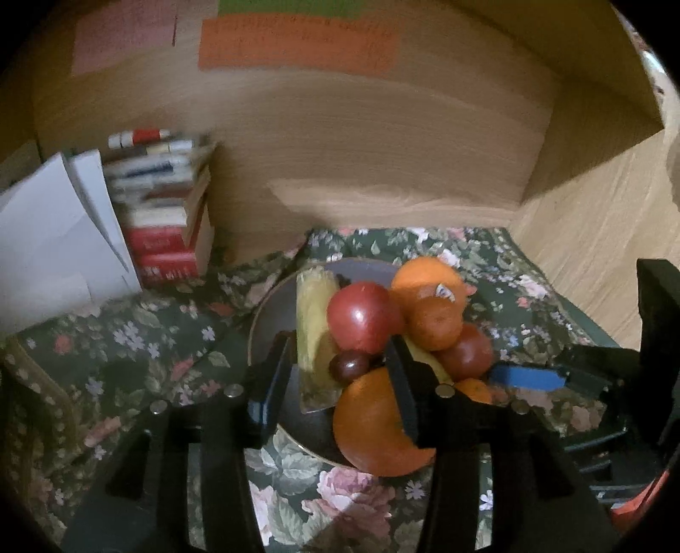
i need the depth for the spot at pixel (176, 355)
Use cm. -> ~16.5 cm
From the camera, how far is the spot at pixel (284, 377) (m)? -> ~0.095 m
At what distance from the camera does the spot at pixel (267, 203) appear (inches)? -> ~11.9 in
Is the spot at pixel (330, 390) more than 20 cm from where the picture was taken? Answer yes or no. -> No
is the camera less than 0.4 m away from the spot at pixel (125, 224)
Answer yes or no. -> Yes
